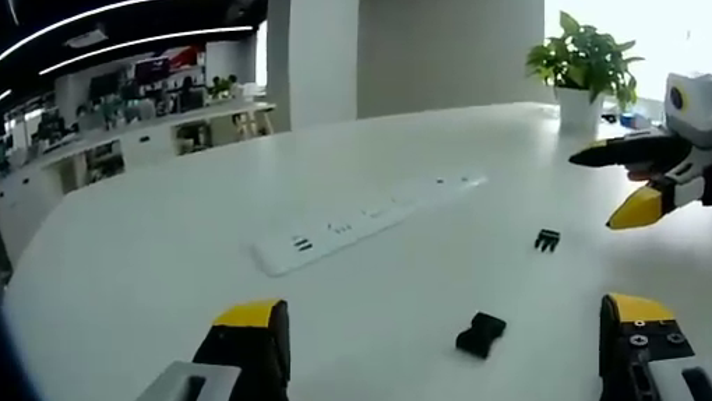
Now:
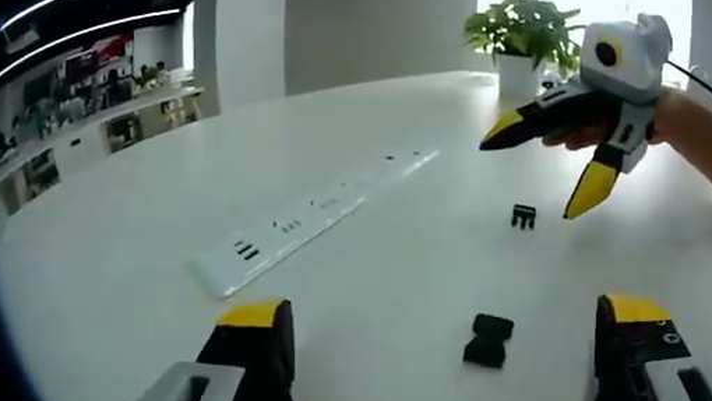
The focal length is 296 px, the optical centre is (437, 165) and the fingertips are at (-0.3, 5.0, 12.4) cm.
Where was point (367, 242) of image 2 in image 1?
[405, 248]
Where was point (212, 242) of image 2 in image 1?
[269, 235]
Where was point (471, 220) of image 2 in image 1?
[501, 239]
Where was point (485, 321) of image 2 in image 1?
[481, 319]
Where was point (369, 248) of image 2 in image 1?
[405, 252]
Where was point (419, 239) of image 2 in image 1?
[450, 250]
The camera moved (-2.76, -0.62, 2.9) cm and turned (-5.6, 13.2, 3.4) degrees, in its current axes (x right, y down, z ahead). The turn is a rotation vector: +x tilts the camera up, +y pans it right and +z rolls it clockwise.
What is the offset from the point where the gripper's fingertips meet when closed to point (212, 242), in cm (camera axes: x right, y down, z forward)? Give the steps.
In image 1: (269, 235)
Lens distortion: too large to triangulate
Estimated depth ≈ 17.6 cm
Right of the camera ≈ -17.5 cm
Down from the camera ≈ 6.0 cm
Offset = (right, down, depth) - fingertips = (-17.5, 6.0, 17.6) - (-0.3, 5.0, 12.4) = (-17.2, 1.0, 5.2) cm
Between the fingers? no
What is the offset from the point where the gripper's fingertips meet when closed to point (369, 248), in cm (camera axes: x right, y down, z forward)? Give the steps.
In image 1: (405, 252)
Lens distortion: too large to triangulate
Estimated depth ≈ 19.5 cm
Right of the camera ≈ -4.7 cm
Down from the camera ≈ 5.7 cm
Offset = (right, down, depth) - fingertips = (-4.7, 5.7, 19.5) - (-0.3, 5.0, 12.4) = (-4.4, 0.7, 7.1) cm
Between the fingers? no
